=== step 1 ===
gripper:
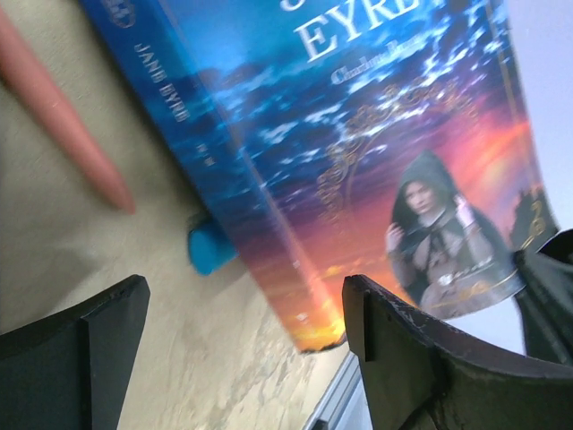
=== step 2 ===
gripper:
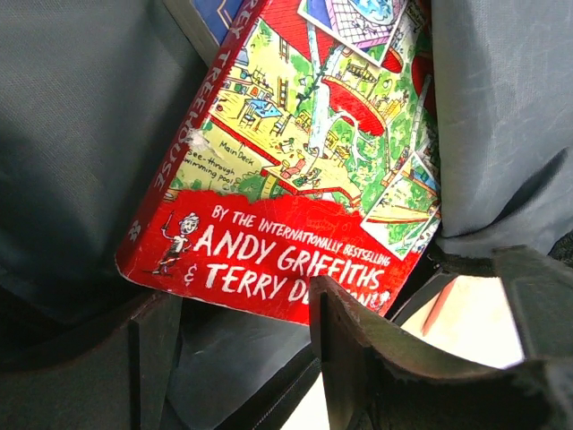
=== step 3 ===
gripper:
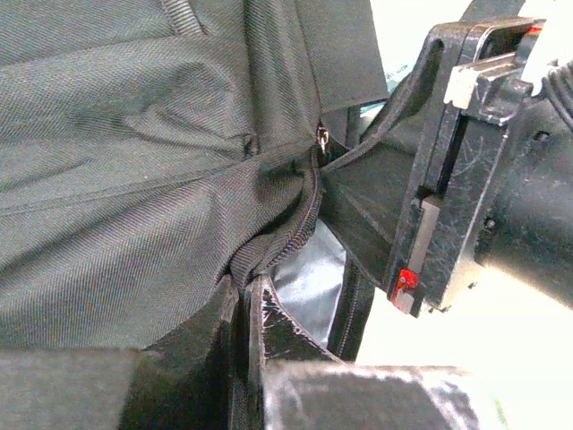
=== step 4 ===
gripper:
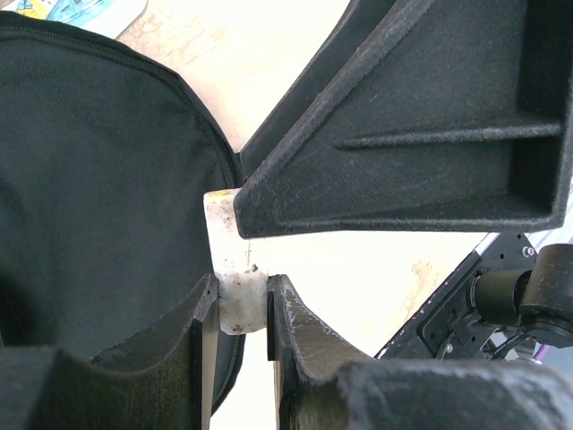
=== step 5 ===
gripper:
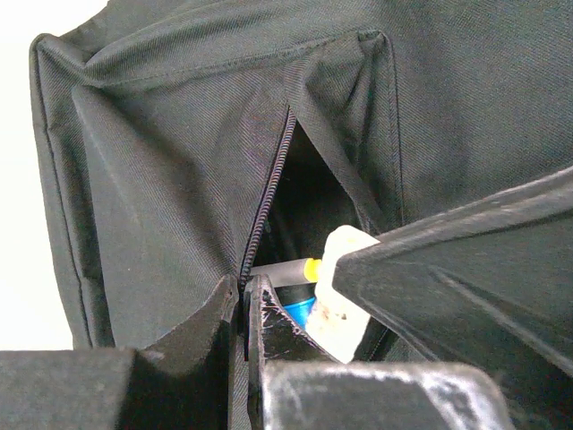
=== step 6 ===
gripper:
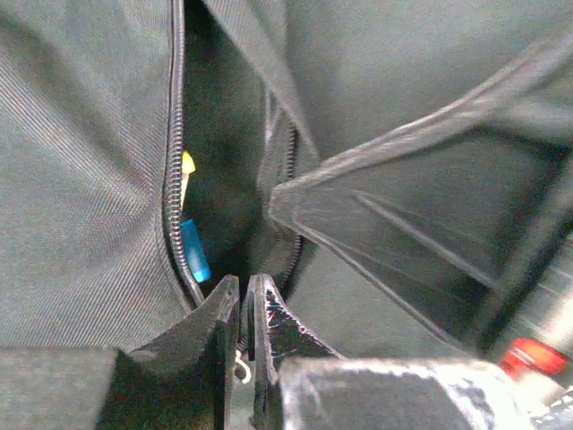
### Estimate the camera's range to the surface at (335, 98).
20.4 cm.

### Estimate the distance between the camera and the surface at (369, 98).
20.4 cm.

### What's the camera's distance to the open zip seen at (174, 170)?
15.6 cm.

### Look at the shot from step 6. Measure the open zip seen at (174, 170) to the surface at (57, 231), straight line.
5.9 cm.

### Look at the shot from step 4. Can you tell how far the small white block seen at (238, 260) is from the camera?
13.6 cm.

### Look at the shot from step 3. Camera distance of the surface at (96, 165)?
16.9 cm.

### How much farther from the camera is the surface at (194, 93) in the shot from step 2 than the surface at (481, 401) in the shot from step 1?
7.8 cm.

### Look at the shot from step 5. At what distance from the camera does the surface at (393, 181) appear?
21.0 cm.

